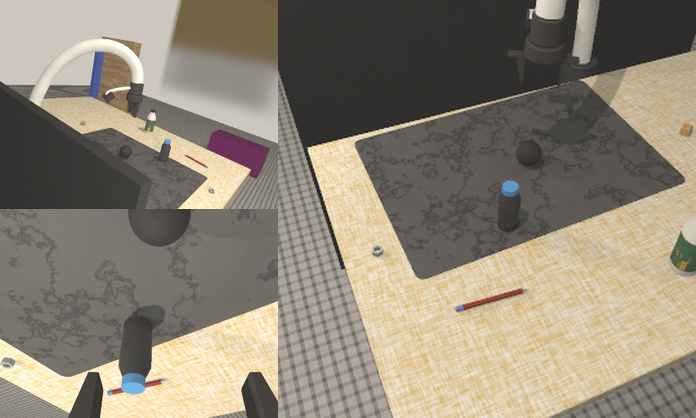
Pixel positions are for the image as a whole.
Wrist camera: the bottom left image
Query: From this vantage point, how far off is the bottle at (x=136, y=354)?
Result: 0.334 meters.
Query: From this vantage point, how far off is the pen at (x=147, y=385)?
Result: 0.510 meters.
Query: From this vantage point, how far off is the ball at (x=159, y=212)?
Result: 0.218 meters.
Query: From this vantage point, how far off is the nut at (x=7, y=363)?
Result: 0.475 meters.
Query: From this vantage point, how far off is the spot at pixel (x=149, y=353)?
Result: 0.348 meters.
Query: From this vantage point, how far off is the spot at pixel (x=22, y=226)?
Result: 0.297 meters.
